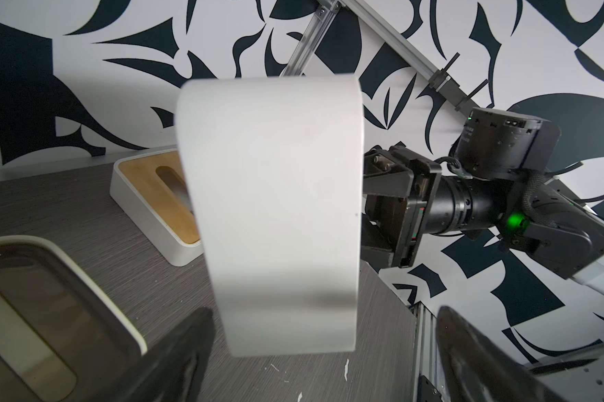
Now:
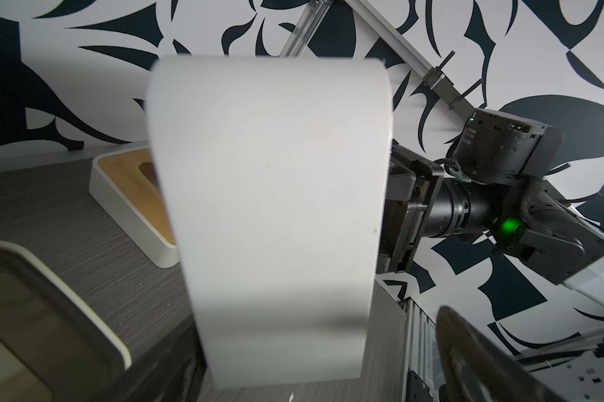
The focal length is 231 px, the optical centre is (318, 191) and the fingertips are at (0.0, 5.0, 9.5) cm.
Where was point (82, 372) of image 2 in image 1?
[104, 359]
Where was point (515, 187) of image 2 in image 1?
[517, 182]
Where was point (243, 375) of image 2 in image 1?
[252, 345]
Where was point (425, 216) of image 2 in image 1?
[426, 212]
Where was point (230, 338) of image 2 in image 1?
[243, 309]
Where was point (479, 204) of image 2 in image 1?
[481, 200]
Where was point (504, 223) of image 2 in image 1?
[509, 218]
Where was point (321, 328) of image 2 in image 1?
[313, 303]
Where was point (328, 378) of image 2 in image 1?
[323, 351]
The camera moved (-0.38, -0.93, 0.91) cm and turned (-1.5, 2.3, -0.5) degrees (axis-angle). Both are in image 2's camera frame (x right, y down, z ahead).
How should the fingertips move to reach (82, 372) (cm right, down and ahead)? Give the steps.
Same point in image 1: (104, 359)
Lens distortion: small
With the camera's turn undone = (104, 359) rotated by (1.5, -2.3, 0.5) degrees = (89, 354)
Disparity in y = 354 - 372 = -18 px
Pixels from centre = 354 - 191 = 163 px
Depth = (focal length * move down - pixels from centre * move ahead) / disparity = (231 * (-0.93) - 163 * 0.91) / (-18) = (-214.83 - 148.33) / (-18) = -363.16 / (-18) = 20.2 cm
Right of the camera ~ -20.7 cm
Down from the camera ~ 14.9 cm
Offset = (right, down, depth) - fingertips = (-20.7, 14.9, 20.2) - (0.0, 5.0, 9.5) = (-20.7, 9.9, 10.7) cm
Between the fingers? no
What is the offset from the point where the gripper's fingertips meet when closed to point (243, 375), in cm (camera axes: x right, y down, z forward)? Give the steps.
Same point in image 1: (252, 345)
Lens distortion: small
With the camera's turn undone = (252, 345) rotated by (1.5, -2.3, 0.5) degrees = (242, 338)
Disparity in y = 338 - 375 = -37 px
Pixels from centre = 338 - 191 = 147 px
Depth = (focal length * move down - pixels from centre * move ahead) / disparity = (231 * (-0.93) - 147 * 0.91) / (-37) = (-214.83 - 133.77) / (-37) = -348.6 / (-37) = 9.4 cm
Right of the camera ~ -3.1 cm
Down from the camera ~ 7.1 cm
Offset = (right, down, depth) - fingertips = (-3.1, 7.1, 9.4) - (0.0, 5.0, 9.5) = (-3.1, 2.1, -0.1) cm
Between the fingers? maybe
